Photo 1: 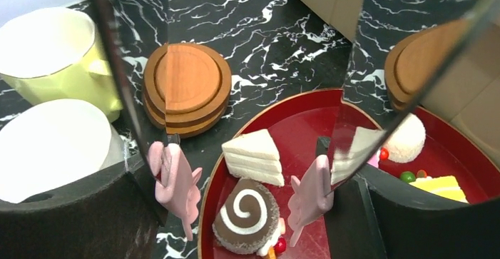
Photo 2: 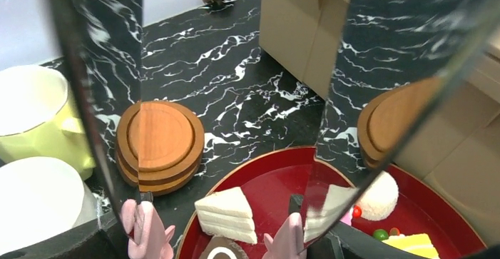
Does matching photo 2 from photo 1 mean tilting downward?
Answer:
No
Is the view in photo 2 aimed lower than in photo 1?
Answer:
No
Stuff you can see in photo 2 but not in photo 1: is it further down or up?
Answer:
Up
